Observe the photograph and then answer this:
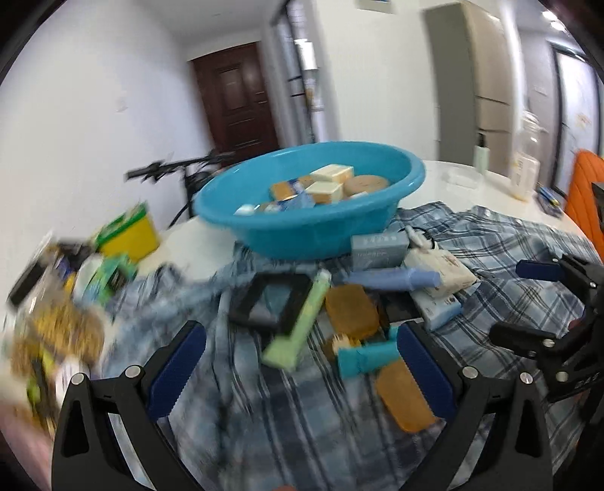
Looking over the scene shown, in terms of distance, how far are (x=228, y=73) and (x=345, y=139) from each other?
9.925 feet

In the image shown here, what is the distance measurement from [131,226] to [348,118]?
4.976 feet

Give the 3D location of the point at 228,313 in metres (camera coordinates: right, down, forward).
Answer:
(-0.076, 0.061, 0.229)

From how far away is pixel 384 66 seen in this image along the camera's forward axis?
116.7cm

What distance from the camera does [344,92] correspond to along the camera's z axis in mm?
1273

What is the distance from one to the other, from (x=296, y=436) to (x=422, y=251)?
20.7 cm

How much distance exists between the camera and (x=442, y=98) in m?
1.282

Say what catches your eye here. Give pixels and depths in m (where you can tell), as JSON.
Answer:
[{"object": "orange chair", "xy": [585, 204]}, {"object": "blue basin", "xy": [313, 223]}, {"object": "teal tube", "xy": [362, 360], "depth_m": 0.172}, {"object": "black frame box", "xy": [271, 302], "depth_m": 0.239}, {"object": "pale green tube", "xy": [302, 321], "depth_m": 0.220}]

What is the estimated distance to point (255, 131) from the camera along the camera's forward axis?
358.6cm

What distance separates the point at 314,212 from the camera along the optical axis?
0.667ft

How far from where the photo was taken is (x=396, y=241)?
0.788 ft

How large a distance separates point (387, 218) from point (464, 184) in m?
0.333

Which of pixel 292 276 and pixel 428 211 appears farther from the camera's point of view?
pixel 428 211

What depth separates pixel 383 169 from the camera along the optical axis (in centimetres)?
38.0

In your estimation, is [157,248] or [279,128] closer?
[157,248]

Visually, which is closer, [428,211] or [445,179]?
[428,211]

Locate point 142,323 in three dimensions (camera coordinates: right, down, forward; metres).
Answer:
(-0.184, 0.078, 0.214)

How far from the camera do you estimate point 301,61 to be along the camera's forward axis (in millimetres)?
1786
